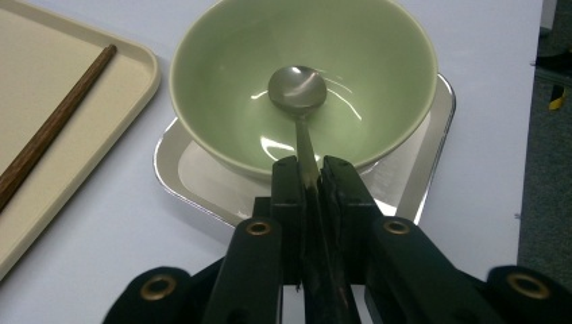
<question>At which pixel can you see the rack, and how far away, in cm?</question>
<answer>There isn't a rack in this view.</answer>
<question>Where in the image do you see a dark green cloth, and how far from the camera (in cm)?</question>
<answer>I can't tell, because I don't see any dark green cloth.</answer>
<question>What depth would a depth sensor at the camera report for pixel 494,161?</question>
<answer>18.2cm</answer>
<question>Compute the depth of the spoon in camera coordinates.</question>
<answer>18.2cm</answer>
